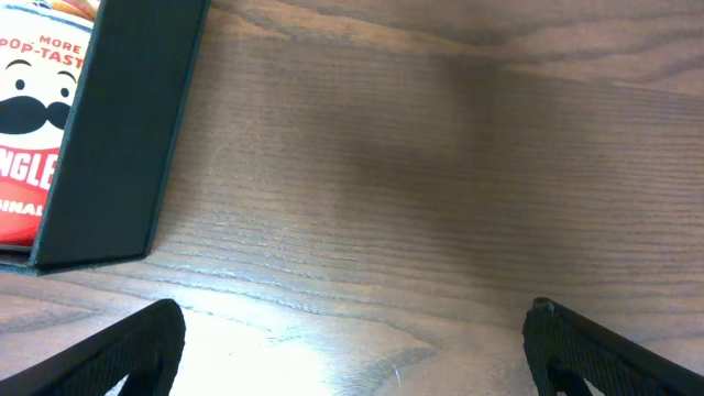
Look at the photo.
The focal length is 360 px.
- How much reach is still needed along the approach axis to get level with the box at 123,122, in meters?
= 0.097
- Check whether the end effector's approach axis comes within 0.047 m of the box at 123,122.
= nope
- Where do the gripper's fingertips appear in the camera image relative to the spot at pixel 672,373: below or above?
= above
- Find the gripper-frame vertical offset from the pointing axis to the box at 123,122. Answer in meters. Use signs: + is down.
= -0.033
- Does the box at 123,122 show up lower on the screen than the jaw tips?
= nope
